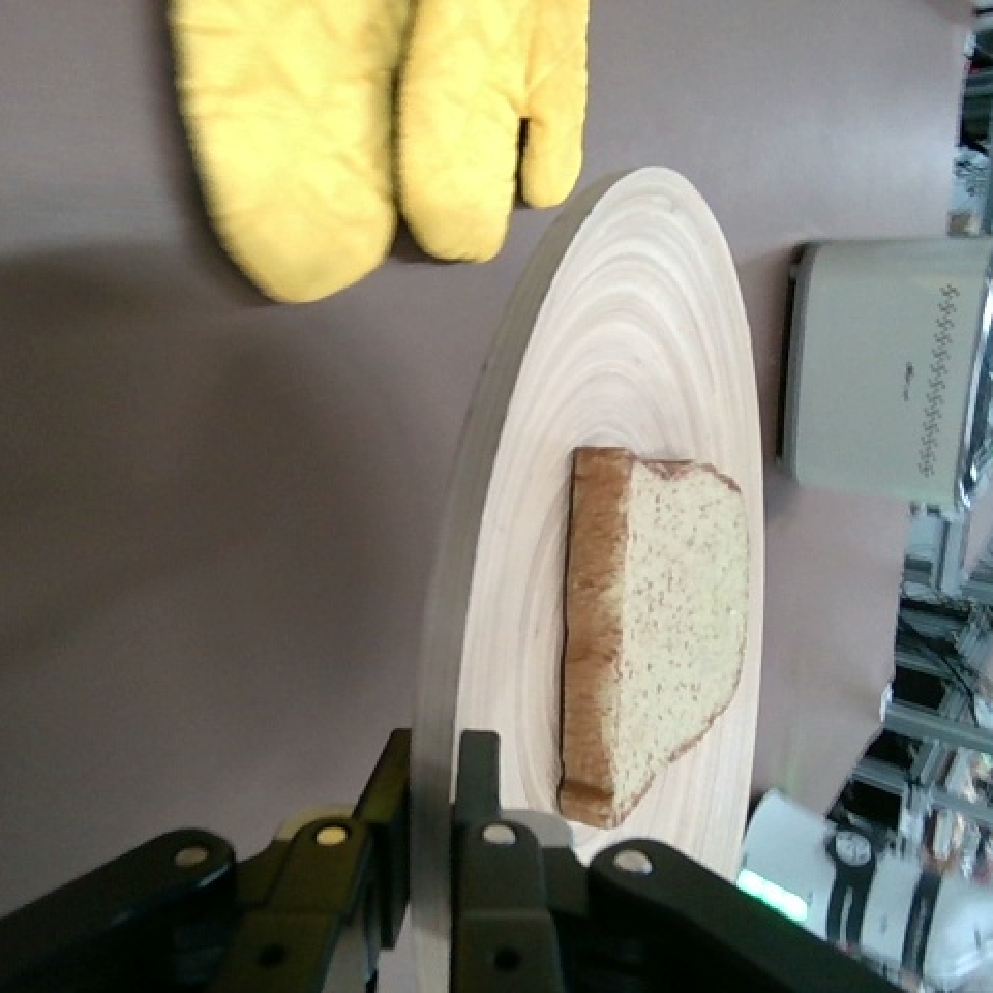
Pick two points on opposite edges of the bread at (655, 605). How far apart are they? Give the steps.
True size ≈ 10.7 cm
Opposite edges: (651, 784), (660, 461)
Size in pixels = √((660 - 651)² + (784 - 461)²) = 323 px
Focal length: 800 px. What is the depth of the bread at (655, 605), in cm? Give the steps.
Depth = focal length · true size / size in pixels = 800 · 10.7 / 323 = 26.5 cm
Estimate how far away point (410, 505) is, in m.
0.420
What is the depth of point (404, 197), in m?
0.354
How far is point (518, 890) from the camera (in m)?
0.104
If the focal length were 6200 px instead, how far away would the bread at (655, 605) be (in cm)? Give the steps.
Depth = focal length · true size / size in pixels = 6200 · 10.7 / 323 = 205.4 cm
